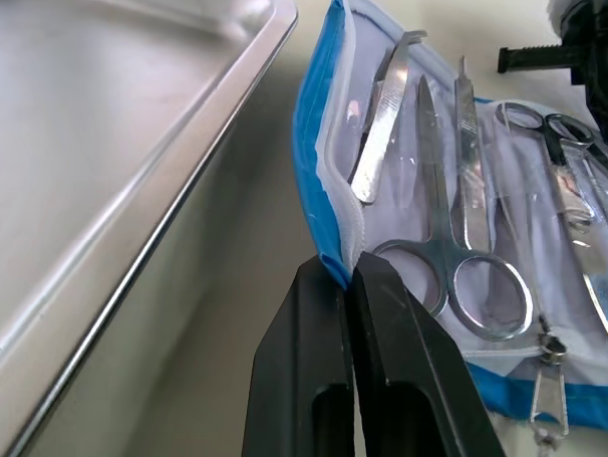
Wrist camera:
Along the camera's optical axis, how much farther is the spot at pixel column 464, row 211 than the spot at pixel column 199, row 413?
=> 0.042 m
Along the camera's optical axis, how much farther is the spot at pixel column 176, row 253 than the spot at pixel column 105, row 246?
=> 0.031 m
Along the camera's optical axis, how much farther is the spot at pixel column 206, row 264 than the spot at pixel column 115, row 254?
=> 0.030 m
How far is the spot at pixel column 289, row 9 from where the picture was taken?
=> 0.189 m
